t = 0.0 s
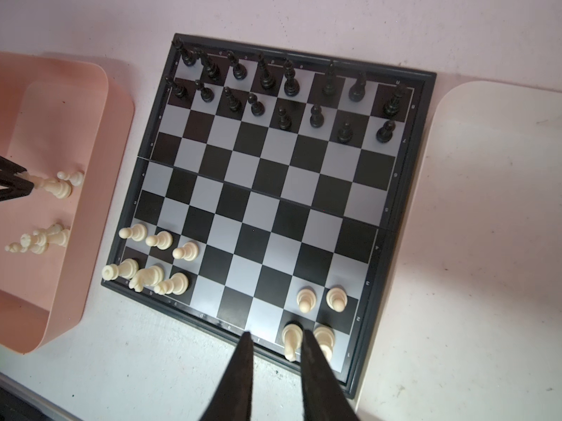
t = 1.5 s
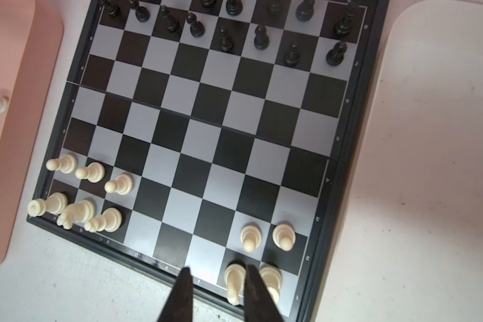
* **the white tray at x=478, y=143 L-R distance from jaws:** right: 19.2 cm
